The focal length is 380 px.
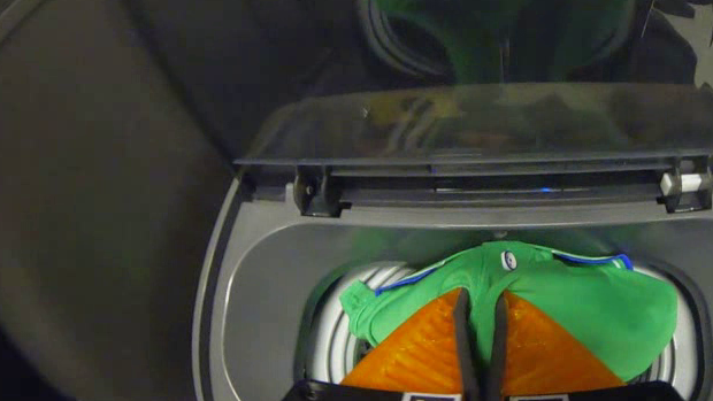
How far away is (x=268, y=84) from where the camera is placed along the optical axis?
0.192 meters

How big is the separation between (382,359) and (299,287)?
0.631ft

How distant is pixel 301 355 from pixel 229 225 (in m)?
0.120

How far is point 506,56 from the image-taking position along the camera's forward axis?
0.427ft

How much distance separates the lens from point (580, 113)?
0.141m

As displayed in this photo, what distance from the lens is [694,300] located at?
17.4 centimetres

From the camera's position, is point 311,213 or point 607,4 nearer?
point 607,4

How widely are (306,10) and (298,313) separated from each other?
236 mm

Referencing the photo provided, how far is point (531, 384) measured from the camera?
8.0 centimetres

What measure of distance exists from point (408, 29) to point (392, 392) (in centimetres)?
14.1

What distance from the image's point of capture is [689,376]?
155 mm

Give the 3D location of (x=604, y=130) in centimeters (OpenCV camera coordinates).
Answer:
(11.4, -3.6, 14.5)

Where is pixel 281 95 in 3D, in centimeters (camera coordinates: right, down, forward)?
(-4.4, -6.2, 19.7)

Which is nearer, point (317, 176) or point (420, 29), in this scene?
point (420, 29)

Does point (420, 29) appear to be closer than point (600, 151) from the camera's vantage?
Yes

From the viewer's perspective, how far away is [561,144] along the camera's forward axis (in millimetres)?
161

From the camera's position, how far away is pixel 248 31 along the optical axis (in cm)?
16.3

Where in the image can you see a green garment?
[595, 297]
